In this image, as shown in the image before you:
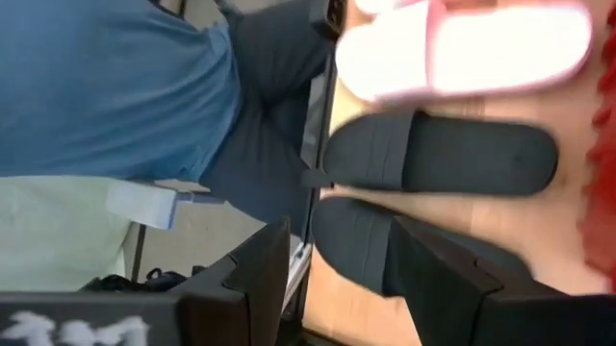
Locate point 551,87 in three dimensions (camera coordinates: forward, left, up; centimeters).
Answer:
(30.4, -23.7, 8.6)

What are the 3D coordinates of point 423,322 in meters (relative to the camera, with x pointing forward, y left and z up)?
(0.082, -0.030, -0.039)

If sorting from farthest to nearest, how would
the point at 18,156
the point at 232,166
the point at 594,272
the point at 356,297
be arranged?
1. the point at 232,166
2. the point at 18,156
3. the point at 356,297
4. the point at 594,272

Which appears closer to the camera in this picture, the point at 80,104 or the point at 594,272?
the point at 594,272

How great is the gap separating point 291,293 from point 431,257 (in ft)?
1.212

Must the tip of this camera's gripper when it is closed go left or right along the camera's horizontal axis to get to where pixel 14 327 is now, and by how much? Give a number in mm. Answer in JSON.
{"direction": "left", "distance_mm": 44}

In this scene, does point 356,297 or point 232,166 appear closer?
point 356,297

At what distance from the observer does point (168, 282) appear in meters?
0.514

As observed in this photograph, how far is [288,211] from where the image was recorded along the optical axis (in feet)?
2.134

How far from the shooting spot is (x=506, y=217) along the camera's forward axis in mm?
312

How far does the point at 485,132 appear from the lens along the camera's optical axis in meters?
0.311

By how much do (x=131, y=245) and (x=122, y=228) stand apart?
0.121m

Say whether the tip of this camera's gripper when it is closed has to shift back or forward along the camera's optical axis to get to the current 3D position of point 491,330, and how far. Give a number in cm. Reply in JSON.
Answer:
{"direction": "back", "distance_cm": 5.3}

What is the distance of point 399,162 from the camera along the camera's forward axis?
315 mm

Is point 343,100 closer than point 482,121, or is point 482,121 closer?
point 482,121

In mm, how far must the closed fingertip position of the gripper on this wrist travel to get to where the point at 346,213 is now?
258

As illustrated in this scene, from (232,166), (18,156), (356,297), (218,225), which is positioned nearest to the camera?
(356,297)

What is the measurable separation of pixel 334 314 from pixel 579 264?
259mm

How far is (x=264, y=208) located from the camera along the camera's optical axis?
26.86 inches

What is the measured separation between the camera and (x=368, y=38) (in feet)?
1.170

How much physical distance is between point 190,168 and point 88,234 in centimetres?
140.3

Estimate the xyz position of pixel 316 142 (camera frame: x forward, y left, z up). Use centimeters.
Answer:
(43.7, -1.0, 4.6)

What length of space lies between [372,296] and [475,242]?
133 millimetres

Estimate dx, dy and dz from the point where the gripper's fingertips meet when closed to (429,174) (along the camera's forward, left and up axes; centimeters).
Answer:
(22.3, -11.8, 2.0)

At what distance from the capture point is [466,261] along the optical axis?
70 mm

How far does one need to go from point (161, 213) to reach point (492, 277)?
2.406 feet

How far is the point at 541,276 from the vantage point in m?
0.292
